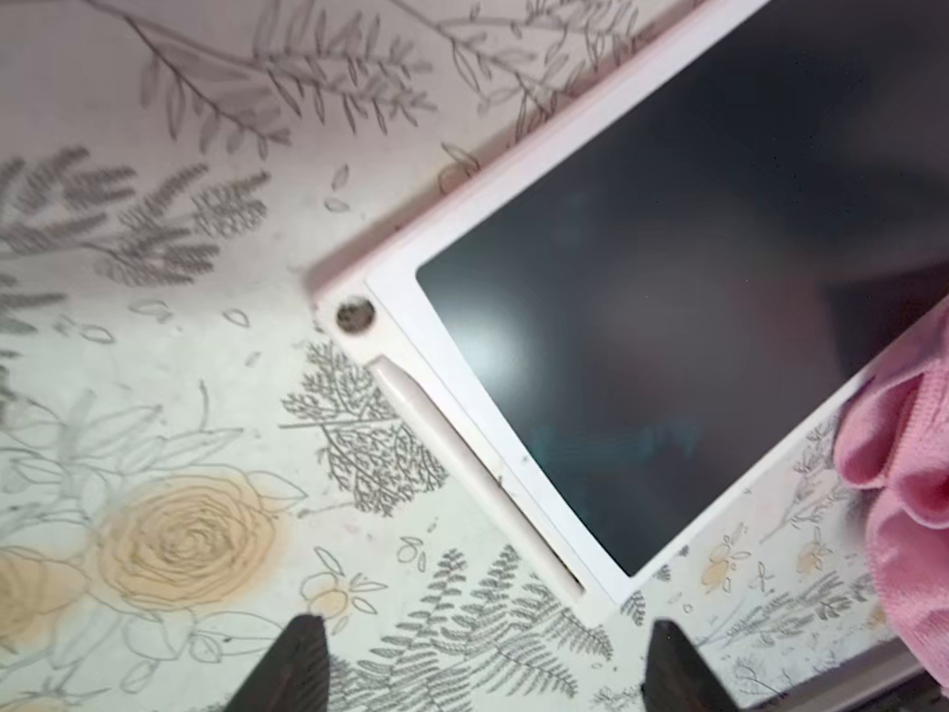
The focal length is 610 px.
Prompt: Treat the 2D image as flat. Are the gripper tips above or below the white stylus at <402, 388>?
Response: below

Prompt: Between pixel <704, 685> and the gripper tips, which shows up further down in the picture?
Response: pixel <704, 685>

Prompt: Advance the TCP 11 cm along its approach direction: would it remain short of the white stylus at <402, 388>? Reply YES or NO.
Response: NO

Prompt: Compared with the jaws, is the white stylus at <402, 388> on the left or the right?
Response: left

